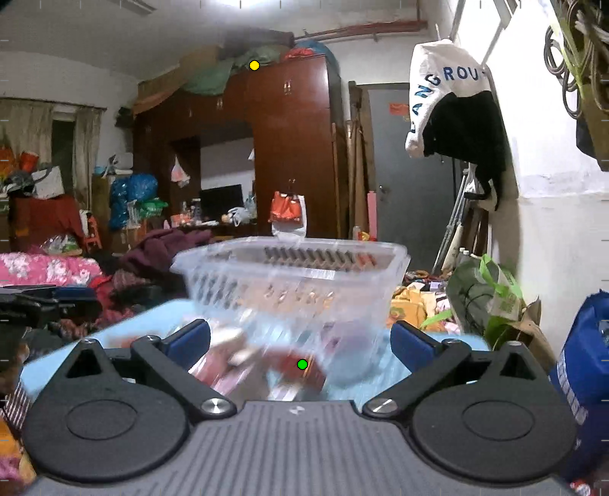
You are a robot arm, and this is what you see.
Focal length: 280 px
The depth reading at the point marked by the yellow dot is 2.42 m.
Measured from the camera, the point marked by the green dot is 0.24 m away.
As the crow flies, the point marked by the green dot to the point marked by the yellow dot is 3.02 m.
